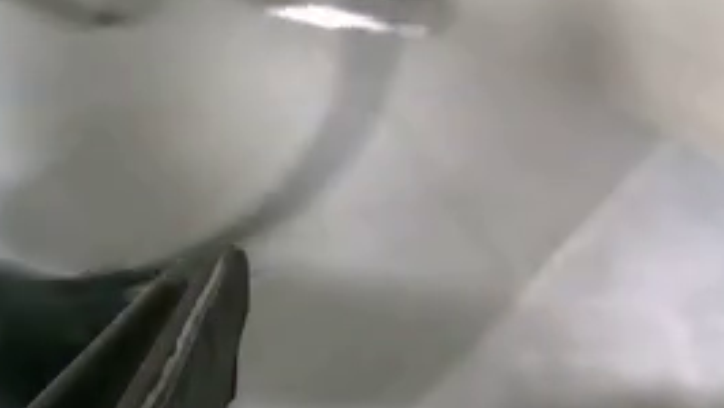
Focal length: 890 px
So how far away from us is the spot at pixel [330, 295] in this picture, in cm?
Its depth is about 110.1cm.
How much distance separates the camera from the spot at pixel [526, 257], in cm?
I'd estimate 121.2cm.
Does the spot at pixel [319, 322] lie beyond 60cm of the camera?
Yep.
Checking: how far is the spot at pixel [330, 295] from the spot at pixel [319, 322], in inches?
roughly 1.5in
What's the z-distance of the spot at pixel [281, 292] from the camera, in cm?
Its depth is about 105.6cm.
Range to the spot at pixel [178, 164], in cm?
90.3cm.
